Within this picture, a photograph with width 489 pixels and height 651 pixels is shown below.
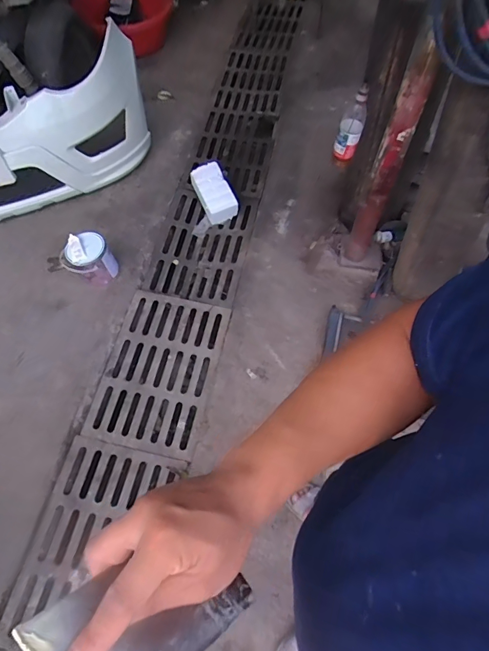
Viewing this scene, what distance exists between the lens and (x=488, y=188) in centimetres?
114.1

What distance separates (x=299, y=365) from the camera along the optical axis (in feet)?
4.774

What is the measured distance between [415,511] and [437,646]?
69 millimetres

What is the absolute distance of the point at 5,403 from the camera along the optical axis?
155.6cm

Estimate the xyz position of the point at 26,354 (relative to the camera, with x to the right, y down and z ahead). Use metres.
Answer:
(-0.870, 0.114, 1.643)

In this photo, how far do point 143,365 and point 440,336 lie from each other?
141.2 cm

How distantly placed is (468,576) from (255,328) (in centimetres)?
143.5

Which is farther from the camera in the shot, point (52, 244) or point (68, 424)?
point (52, 244)

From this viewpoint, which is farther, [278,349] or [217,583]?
[278,349]

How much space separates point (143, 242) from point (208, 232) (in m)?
0.320

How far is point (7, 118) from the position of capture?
1.707 meters

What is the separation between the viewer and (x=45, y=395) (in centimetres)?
155.6

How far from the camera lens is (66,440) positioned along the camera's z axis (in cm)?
147.7

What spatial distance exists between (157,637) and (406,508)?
17.9cm

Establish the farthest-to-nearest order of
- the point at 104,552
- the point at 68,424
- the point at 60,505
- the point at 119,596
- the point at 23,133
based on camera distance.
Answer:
the point at 23,133 > the point at 68,424 > the point at 60,505 > the point at 104,552 > the point at 119,596

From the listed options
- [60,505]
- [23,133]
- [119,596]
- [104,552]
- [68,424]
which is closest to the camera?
[119,596]

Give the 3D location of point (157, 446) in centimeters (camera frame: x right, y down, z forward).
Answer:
(-31.3, 43.7, 148.0)

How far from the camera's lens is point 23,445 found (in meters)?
1.486

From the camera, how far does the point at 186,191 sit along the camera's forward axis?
7.111 ft

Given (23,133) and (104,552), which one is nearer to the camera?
(104,552)

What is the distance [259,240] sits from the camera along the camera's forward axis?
6.061 feet

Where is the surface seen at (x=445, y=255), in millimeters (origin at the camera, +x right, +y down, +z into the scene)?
(687, -238, 1398)

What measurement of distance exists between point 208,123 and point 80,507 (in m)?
2.102
